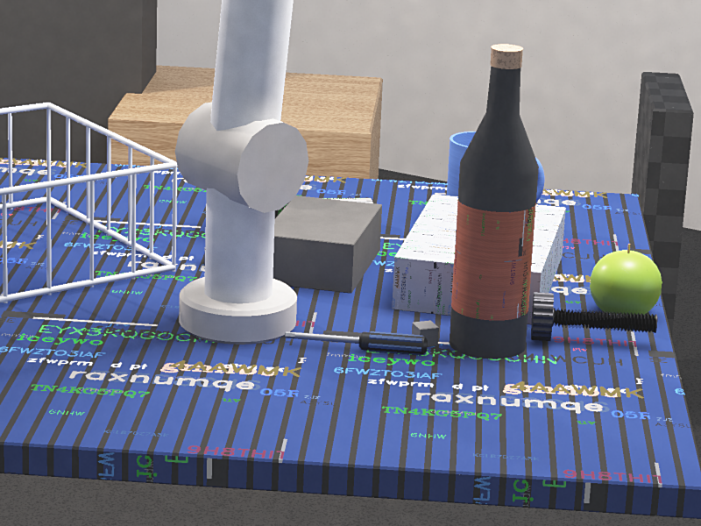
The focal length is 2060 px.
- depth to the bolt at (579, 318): 2.05 meters
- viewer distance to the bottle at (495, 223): 1.97 meters
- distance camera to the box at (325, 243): 2.16 meters
